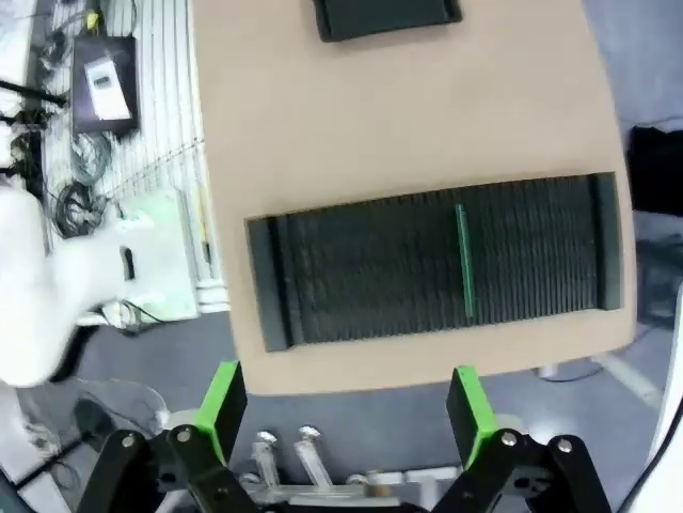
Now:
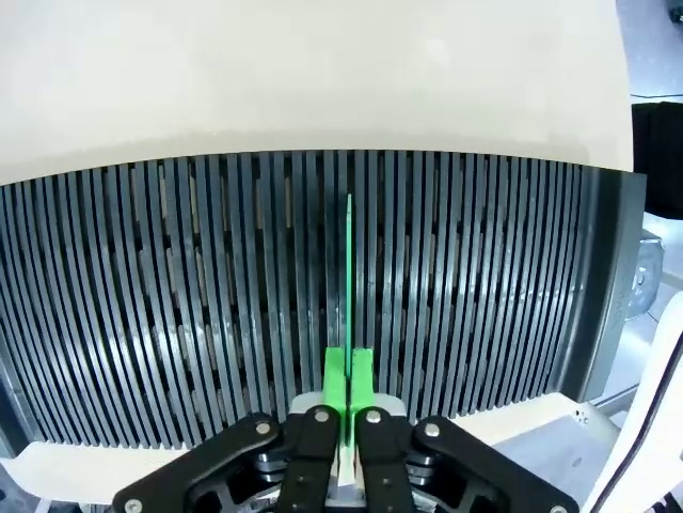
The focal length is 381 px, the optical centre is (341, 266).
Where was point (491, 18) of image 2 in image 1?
[522, 120]
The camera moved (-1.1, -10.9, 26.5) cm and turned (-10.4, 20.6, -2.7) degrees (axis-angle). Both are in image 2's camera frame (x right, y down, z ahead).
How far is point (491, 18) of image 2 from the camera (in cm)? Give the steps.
Same point in image 1: (522, 120)
Lens distortion: too large to triangulate
Depth by eye ≈ 19.8 cm
